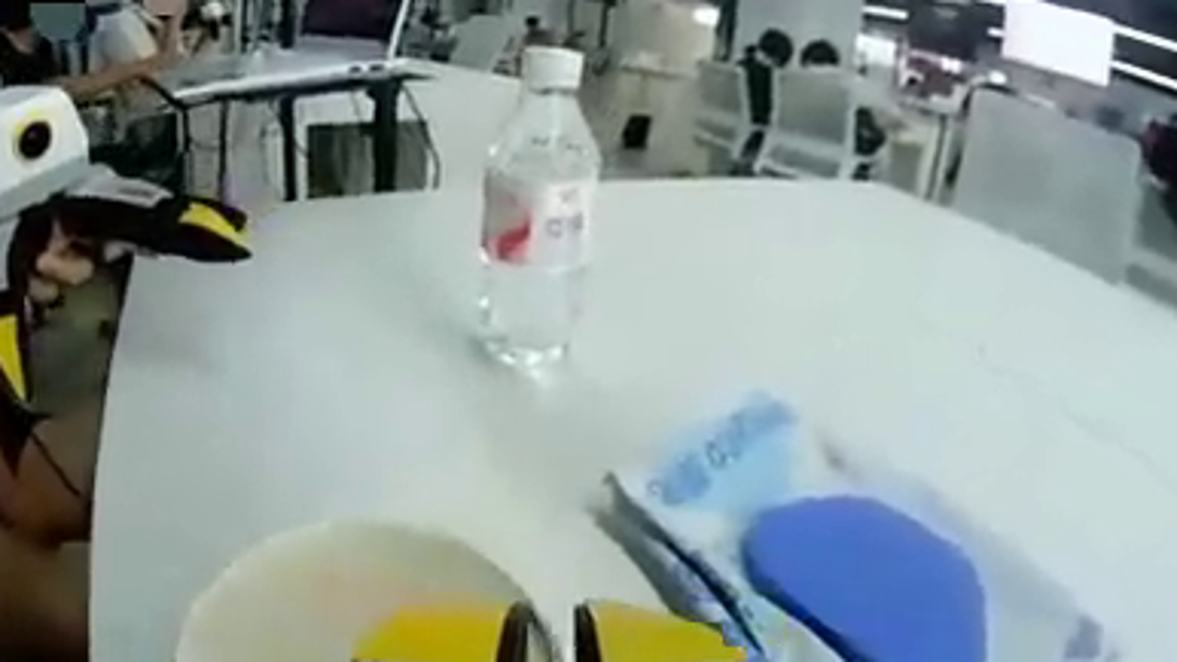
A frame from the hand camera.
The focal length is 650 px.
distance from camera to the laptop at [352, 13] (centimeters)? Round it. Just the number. 73
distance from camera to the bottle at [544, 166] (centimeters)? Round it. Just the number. 32
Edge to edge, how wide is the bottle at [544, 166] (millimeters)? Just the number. 56
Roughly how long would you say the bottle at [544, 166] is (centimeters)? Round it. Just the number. 18
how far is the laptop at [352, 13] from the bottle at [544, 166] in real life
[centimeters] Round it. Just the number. 56
